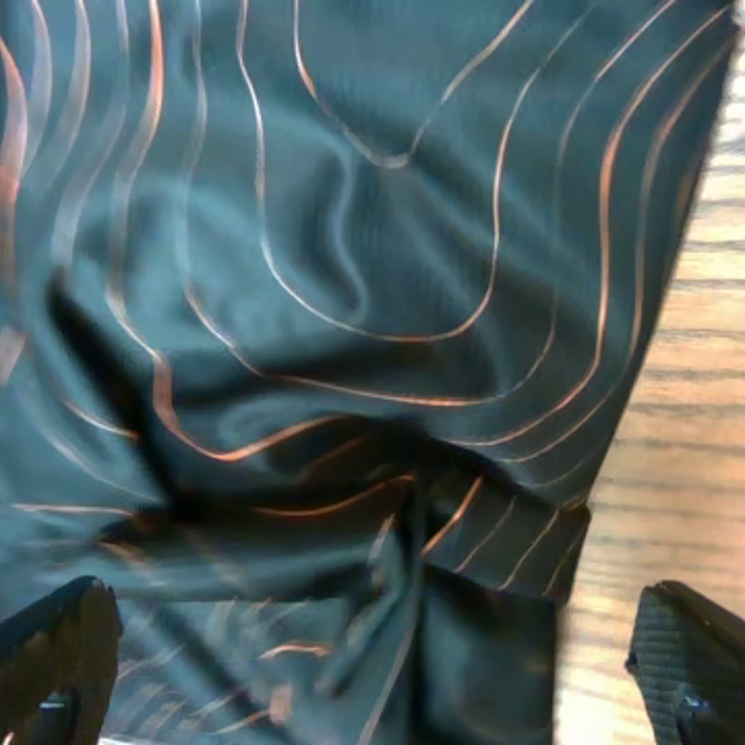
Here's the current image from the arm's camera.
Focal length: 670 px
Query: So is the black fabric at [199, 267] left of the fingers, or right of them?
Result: Left
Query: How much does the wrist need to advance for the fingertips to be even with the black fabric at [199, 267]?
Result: ~3.2 inches
